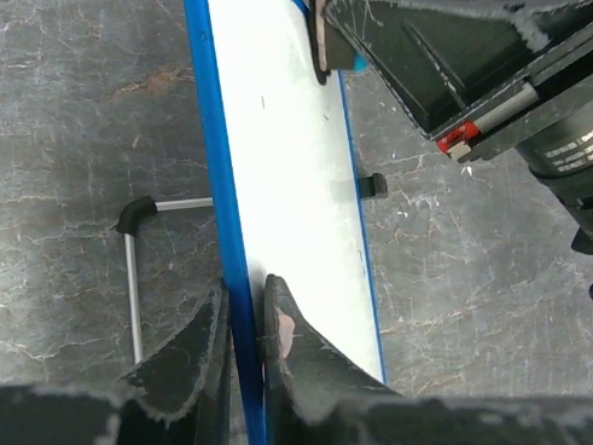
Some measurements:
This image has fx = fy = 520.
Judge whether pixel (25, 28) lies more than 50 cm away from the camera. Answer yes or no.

no

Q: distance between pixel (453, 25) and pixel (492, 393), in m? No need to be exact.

0.31 m

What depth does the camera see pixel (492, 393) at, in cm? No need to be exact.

43 cm

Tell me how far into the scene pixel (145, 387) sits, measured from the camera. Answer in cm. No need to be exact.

7 cm

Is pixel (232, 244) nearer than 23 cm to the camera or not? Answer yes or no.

yes

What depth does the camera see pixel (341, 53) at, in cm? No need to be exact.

26 cm

